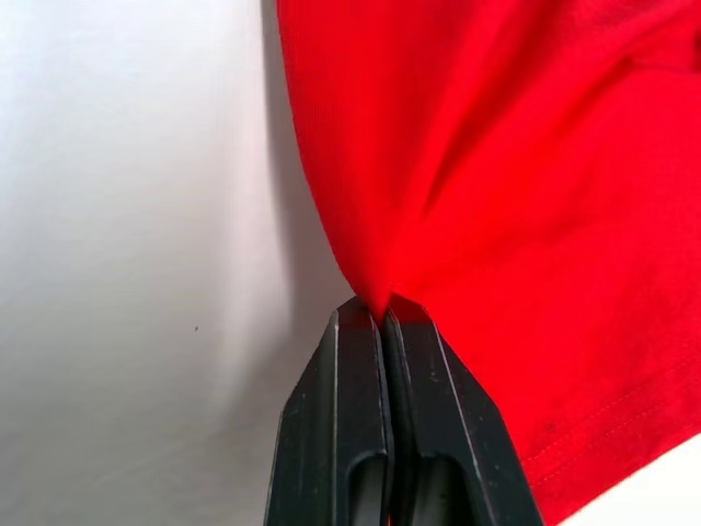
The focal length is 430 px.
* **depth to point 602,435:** 0.109 metres
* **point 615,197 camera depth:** 0.132 metres
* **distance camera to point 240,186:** 0.099 metres
